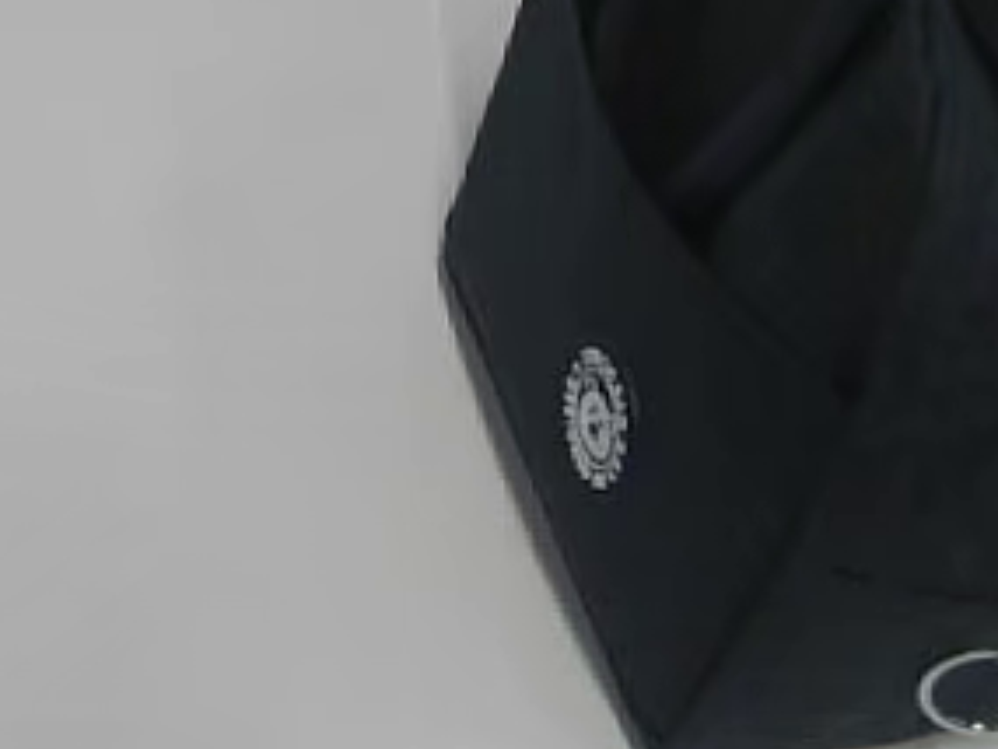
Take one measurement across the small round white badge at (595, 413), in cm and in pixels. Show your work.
Physical span ~ 3.2 cm
Endpoints: (595, 348), (595, 491)
Span in pixels = 491 - 348 = 143 px
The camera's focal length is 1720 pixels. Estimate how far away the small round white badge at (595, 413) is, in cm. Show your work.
Depth = focal length * physical span / span in pixels = 1720 * 3.2 / 143 = 38.5 cm
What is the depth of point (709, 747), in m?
0.363
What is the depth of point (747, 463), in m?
0.330
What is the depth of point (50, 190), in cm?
50.3
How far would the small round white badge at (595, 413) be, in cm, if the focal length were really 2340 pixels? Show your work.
Depth = focal length * physical span / span in pixels = 2340 * 3.2 / 143 = 52.4 cm
